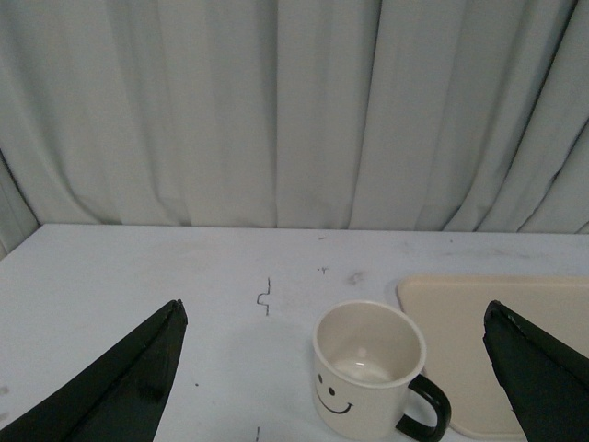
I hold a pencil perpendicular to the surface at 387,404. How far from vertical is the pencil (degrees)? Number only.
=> 86
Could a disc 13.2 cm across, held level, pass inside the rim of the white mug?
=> No
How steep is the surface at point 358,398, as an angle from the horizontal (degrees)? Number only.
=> 87
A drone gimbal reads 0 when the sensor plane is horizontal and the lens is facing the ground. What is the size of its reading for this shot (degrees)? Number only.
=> 60
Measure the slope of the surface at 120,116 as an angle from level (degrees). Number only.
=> 83
